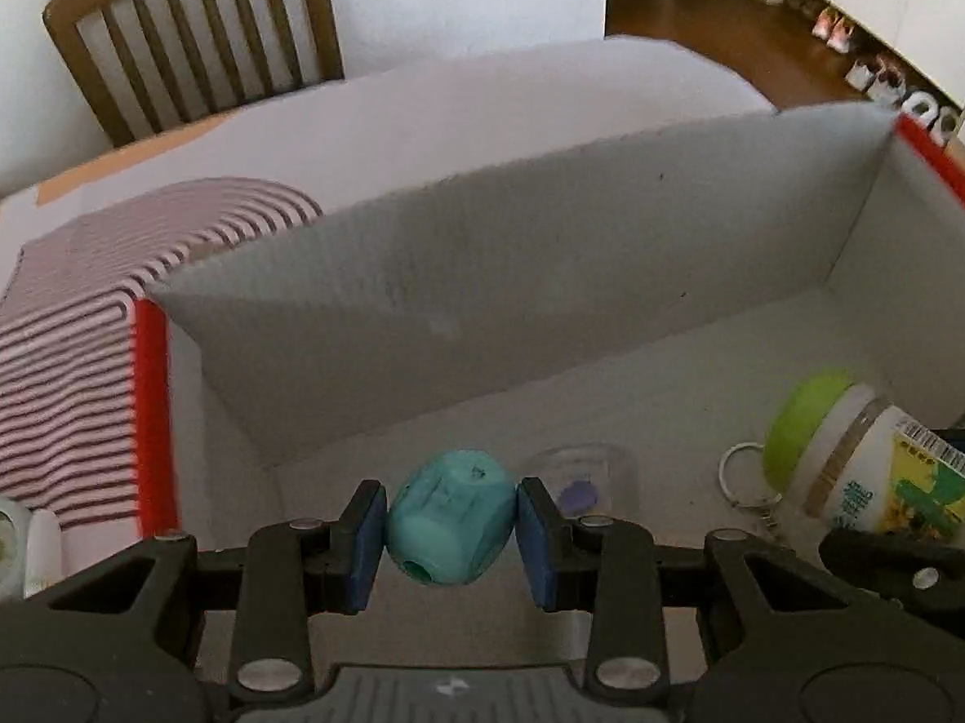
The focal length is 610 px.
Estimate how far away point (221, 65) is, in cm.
92.1
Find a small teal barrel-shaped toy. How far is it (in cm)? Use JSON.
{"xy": [452, 528], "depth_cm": 13.8}
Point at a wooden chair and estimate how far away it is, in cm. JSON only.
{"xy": [196, 16], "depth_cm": 84.1}
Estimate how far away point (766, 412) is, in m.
0.229
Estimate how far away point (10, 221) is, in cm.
35.8
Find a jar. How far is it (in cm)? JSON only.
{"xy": [864, 458], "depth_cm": 13.6}
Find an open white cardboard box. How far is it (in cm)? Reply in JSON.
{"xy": [538, 262], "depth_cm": 19.6}
